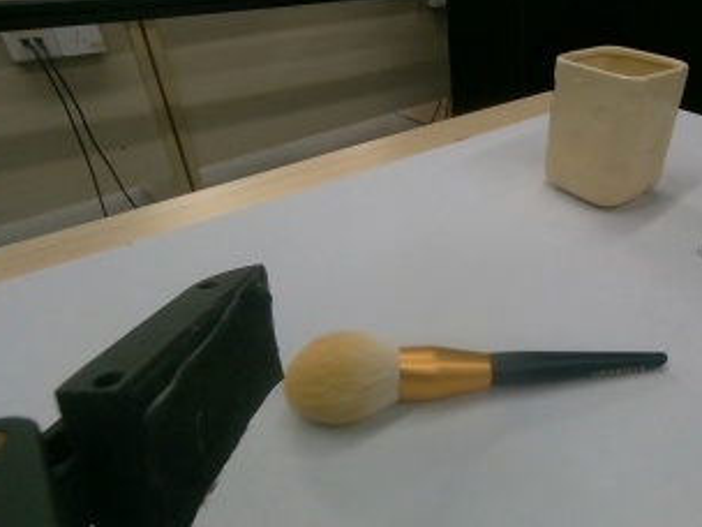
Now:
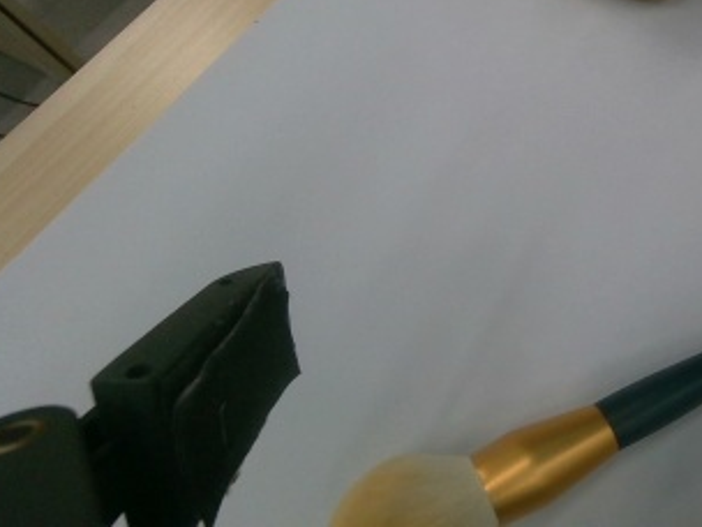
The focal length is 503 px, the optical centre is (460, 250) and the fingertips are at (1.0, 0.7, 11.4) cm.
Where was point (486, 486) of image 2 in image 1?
[400, 360]
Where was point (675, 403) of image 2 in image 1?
[540, 367]
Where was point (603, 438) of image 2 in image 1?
[484, 367]
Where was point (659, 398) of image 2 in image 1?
[530, 360]
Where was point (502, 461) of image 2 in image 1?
[416, 352]
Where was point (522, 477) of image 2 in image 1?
[424, 362]
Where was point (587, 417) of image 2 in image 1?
[480, 355]
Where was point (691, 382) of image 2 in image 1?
[558, 360]
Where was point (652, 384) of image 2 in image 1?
[531, 355]
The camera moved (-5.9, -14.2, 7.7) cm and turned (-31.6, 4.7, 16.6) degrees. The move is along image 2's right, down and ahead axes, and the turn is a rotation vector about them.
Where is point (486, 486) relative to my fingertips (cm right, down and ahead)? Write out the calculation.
In image 1: (400, 360)
Lens distortion: small
Without the rotation = (400, 360) rotated by (31.6, -4.7, -16.6) degrees = (349, 98)
Shift in y = 98 - 486 = -388 px
Pixels from centre = 98 - 250 = -152 px
Depth = (focal length · move down - pixels from centre · move ahead) / shift = (503 · (-14.2) - (-152) · 7.7) / (-388) = (-7142.6 - (-1170.4)) / (-388) = -5972.2 / (-388) = 15.4 cm
Right of the camera = (x - centre x) · depth / focal length = (486 - 460) · 15.4 / 503 = 0.8 cm
Down from the camera = (y - centre y) · depth / focal length = (486 - 250) · 15.4 / 503 = 7.2 cm
From the fingertips = (right, down, depth) - fingertips = (0.8, 7.2, 15.4) - (1.0, 0.7, 11.4) = (-0.2, 6.5, 4.0) cm
Between the fingers? no
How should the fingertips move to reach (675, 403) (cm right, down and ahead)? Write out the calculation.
In image 1: (540, 367)
Lens distortion: small
Without the rotation = (540, 367) rotated by (31.6, -4.7, -16.6) degrees = (489, 63)
Shift in y = 63 - 403 = -340 px
Pixels from centre = 63 - 250 = -187 px
Depth = (focal length · move down - pixels from centre · move ahead) / shift = (503 · (-14.2) - (-187) · 7.7) / (-340) = (-7142.6 - (-1439.9)) / (-340) = -5702.7 / (-340) = 16.8 cm
Right of the camera = (x - centre x) · depth / focal length = (675 - 460) · 16.8 / 503 = 7.2 cm
Down from the camera = (y - centre y) · depth / focal length = (403 - 250) · 16.8 / 503 = 5.1 cm
From the fingertips = (right, down, depth) - fingertips = (7.2, 5.1, 16.8) - (1.0, 0.7, 11.4) = (6.2, 4.4, 5.4) cm
Between the fingers? no
